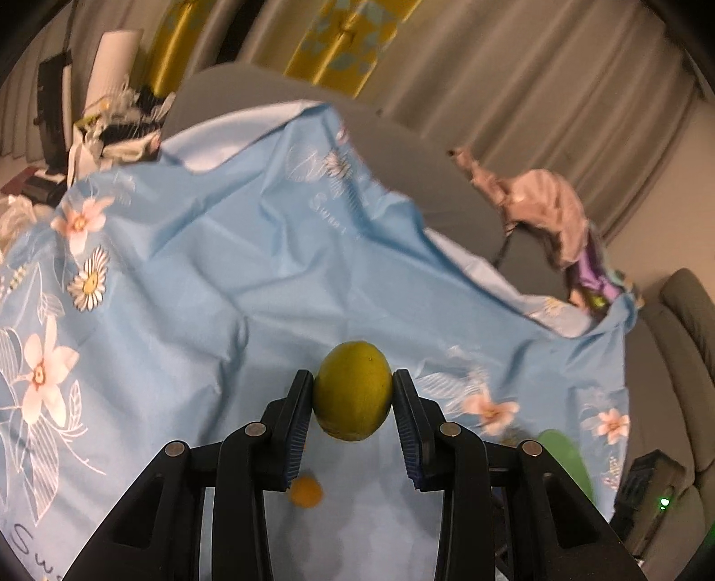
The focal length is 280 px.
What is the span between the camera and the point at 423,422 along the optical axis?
79mm

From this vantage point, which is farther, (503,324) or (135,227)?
(503,324)

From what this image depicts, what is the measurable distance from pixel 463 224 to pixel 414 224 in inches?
4.68

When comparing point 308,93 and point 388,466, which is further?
point 308,93

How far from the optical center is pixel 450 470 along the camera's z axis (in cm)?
6.2

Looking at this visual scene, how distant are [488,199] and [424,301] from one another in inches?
11.62

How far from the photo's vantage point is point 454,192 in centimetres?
51.1

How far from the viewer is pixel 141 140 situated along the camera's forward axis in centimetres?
35.1

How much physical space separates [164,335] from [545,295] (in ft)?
2.399

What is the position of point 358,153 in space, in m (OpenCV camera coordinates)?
(0.002, -0.229, 0.429)

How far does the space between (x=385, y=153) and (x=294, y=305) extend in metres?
0.336

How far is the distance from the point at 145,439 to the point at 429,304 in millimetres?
421

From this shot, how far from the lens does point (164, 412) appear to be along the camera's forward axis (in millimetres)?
157

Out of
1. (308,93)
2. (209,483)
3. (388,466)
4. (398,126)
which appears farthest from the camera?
(398,126)

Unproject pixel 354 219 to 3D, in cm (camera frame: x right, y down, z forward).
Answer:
(-0.5, -12.5, 48.4)

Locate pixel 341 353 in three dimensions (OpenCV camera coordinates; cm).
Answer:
(-0.7, 2.6, 11.3)

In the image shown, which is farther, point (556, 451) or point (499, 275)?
point (499, 275)

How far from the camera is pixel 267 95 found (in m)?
0.395

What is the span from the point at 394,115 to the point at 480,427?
0.887m

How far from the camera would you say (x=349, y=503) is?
0.185 m

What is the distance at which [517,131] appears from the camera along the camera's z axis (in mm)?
786

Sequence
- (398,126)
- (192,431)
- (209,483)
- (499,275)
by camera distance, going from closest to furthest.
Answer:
(209,483)
(192,431)
(398,126)
(499,275)

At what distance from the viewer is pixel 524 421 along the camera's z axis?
14.18 inches
